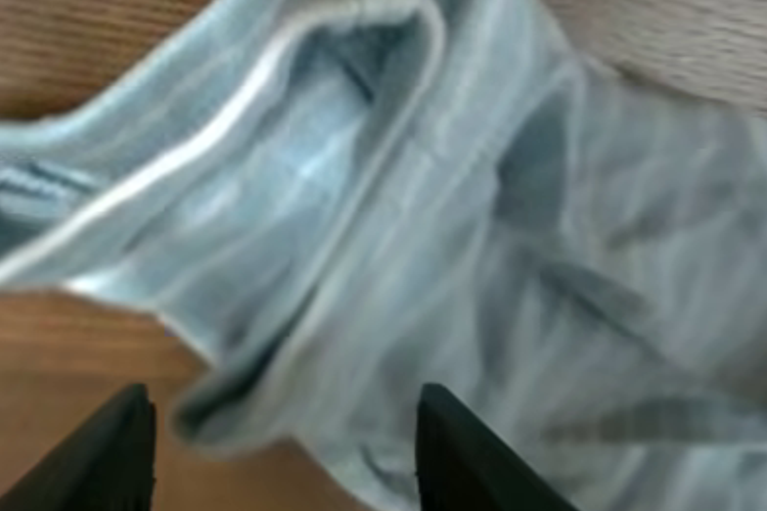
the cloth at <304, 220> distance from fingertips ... 0.039 m
